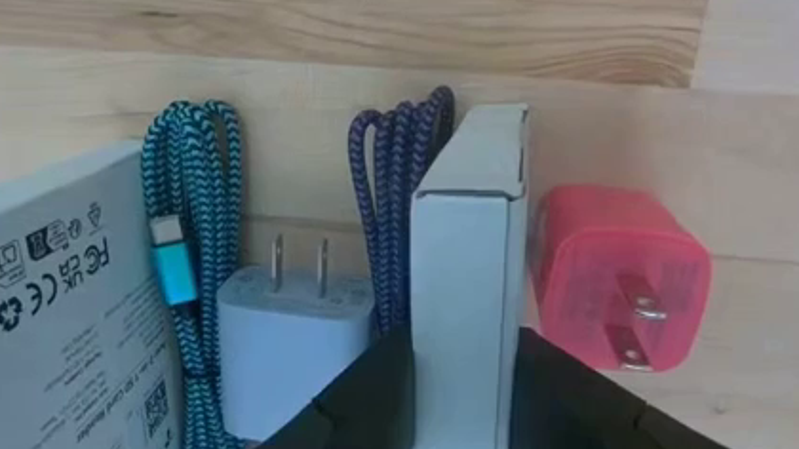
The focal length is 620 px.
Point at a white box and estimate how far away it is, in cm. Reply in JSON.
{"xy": [470, 195], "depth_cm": 8.5}
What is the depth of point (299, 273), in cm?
18.1
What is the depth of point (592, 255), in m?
0.13
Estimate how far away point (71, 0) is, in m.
0.17
